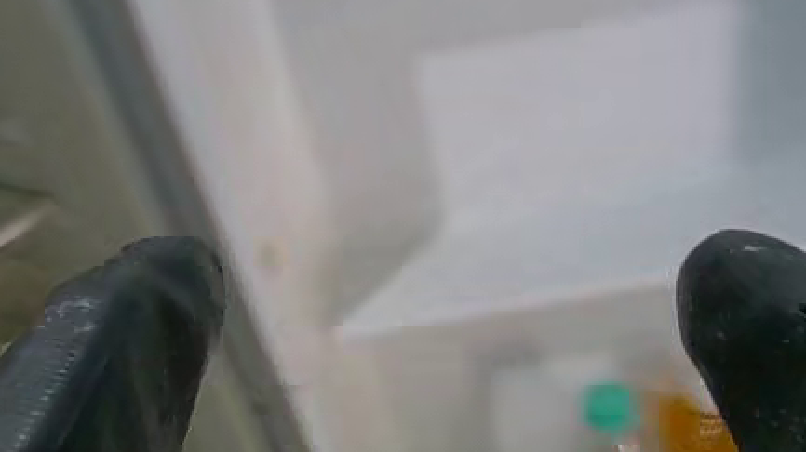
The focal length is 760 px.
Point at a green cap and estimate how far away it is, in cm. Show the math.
Pixel: (611, 408)
Edges: (583, 408), (637, 408)
Size in the image = 637 - 583 = 54 px
Actual size ≈ 3.2 cm
Depth = focal length * actual size / size in the image = 760 * 3.2 / 54 = 45.0 cm
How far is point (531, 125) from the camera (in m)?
0.389
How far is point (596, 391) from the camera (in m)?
0.460
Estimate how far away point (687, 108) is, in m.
0.381
